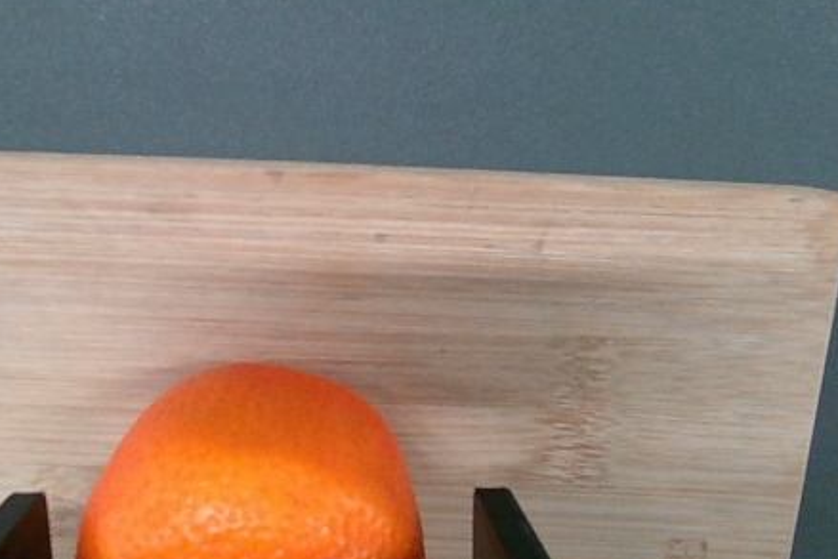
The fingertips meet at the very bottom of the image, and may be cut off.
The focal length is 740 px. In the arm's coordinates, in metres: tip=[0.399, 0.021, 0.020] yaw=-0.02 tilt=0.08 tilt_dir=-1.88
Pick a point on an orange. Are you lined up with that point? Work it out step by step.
Orange: at (247, 519)
Where the gripper would land: (264, 539)
Error right in the picture ≈ 0.001 m
Error up in the picture ≈ 0.027 m
Picture right, in the arm's axes = (cos(yaw), sin(yaw)) = (cos(-0.02), sin(-0.02)) = (1.000, -0.020)
Picture up, in the arm's axes = (-sin(yaw), cos(yaw)) = (0.020, 1.000)
Move = error right × picture right + error up × picture up = 0.001 × (1.000, -0.020) + 0.027 × (0.020, 1.000) = (0.002, 0.027) m
Target = tip + move = (0.399, 0.021) + (0.002, 0.027) = (0.401, 0.048) m
Distance to move = √(0.002² + 0.027²) = 0.027 m
Lined up (within 0.02 m)? 0.027 ≥ 0.02, so no
